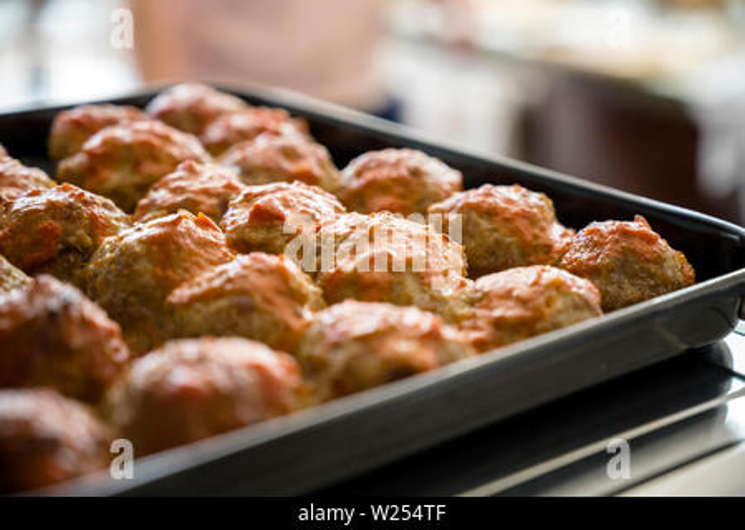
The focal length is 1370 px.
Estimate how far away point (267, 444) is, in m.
0.379
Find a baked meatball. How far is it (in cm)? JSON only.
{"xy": [202, 391], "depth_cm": 39.6}
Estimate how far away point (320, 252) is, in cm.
50.6
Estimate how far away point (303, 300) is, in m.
0.463
